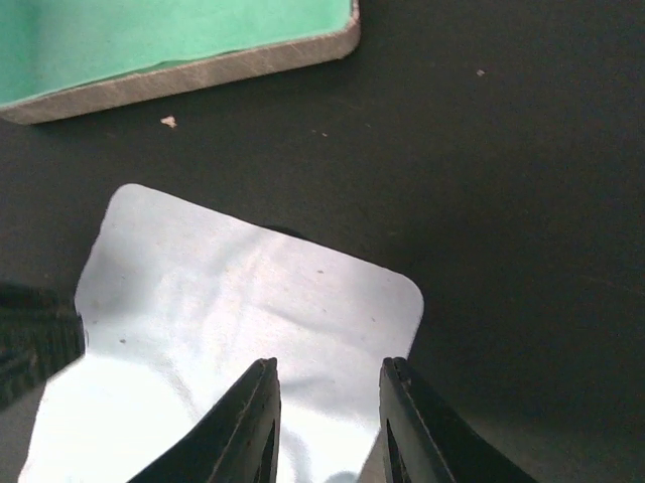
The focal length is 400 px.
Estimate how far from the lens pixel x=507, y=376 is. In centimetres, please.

12.7 cm.

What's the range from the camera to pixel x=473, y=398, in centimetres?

12.9 cm.

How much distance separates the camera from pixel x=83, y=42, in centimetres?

17.6 cm.

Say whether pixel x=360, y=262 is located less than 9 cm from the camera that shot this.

No.

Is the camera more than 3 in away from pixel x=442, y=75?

Yes.

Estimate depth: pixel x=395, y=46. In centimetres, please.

14.6 cm.

